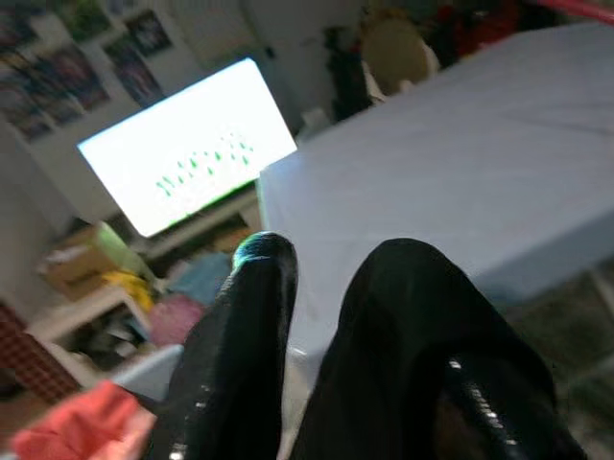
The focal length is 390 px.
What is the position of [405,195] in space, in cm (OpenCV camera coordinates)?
(11.6, -4.2, 47.0)

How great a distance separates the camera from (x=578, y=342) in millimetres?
978

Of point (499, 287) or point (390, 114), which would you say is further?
point (390, 114)

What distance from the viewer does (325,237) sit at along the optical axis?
1.505 feet

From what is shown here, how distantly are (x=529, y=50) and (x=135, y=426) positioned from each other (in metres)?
1.027

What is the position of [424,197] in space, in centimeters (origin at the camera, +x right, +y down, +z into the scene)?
(13.0, -3.6, 44.1)

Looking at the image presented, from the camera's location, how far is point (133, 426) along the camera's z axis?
518 mm

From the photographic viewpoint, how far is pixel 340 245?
42.4 cm

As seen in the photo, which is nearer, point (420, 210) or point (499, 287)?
point (499, 287)

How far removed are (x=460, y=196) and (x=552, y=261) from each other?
128 mm

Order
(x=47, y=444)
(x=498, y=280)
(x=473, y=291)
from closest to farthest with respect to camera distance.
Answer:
(x=473, y=291) → (x=498, y=280) → (x=47, y=444)

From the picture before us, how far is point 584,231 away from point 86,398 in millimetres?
629

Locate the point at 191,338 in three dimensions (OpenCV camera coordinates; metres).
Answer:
(-0.020, 0.019, 0.067)

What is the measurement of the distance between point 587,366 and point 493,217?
0.822 meters

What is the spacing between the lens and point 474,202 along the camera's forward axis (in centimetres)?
38.6

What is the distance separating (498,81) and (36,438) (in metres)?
0.978

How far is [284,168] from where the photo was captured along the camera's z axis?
0.854 metres

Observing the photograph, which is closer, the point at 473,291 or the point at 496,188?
the point at 473,291

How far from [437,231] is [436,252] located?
0.300m

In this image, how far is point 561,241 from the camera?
30.0 cm

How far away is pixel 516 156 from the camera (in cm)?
43.6

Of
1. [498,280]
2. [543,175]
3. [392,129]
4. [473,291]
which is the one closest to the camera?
[473,291]

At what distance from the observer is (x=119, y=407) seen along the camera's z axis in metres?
0.541
